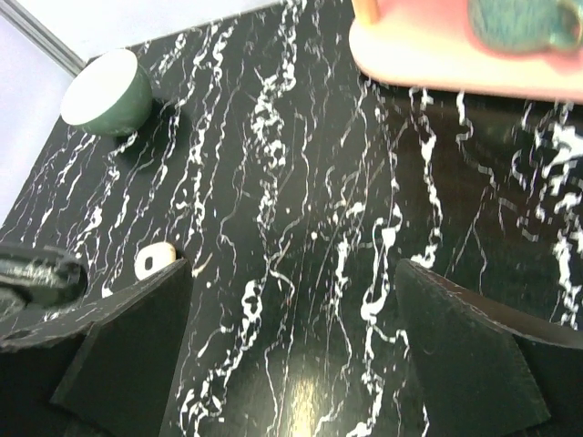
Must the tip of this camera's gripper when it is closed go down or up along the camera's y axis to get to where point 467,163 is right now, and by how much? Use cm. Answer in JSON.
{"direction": "up", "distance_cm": 8.0}

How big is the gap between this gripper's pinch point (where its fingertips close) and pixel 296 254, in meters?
0.242

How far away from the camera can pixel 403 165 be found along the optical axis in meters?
0.390

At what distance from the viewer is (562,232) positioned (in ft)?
0.999

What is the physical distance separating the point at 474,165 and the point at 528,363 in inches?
13.30

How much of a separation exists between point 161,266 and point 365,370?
0.262 meters

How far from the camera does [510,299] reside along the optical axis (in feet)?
0.975

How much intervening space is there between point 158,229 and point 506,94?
1.483ft

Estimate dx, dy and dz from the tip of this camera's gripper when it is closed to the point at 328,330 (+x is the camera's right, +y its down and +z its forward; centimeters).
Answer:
(3.4, 8.5, 19.3)

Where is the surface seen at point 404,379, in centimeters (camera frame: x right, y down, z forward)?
(9.3, 13.3, 30.1)

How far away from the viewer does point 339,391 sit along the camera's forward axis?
0.315 m

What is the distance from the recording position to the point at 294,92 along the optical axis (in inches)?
19.85

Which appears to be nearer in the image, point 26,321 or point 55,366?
point 55,366

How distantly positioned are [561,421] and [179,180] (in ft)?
1.668

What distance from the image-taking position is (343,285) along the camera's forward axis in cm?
35.6

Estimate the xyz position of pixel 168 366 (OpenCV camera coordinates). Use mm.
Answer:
(-43, 49, 121)

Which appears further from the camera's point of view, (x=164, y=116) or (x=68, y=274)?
(x=164, y=116)

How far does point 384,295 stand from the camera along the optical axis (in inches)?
13.27

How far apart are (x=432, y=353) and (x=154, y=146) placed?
0.558 metres

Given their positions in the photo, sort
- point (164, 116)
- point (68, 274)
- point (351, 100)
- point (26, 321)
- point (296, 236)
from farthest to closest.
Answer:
point (164, 116)
point (26, 321)
point (351, 100)
point (296, 236)
point (68, 274)

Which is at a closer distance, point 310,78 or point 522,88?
point 522,88

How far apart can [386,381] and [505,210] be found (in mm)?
190

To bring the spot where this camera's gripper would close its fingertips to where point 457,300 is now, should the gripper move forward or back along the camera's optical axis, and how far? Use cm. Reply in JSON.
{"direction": "back", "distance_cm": 5.4}

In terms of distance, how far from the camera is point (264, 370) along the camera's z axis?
0.348 m

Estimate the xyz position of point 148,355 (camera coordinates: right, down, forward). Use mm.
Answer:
(-44, 40, 106)

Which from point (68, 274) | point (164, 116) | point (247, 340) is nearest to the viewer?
point (68, 274)

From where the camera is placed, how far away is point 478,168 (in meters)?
0.356
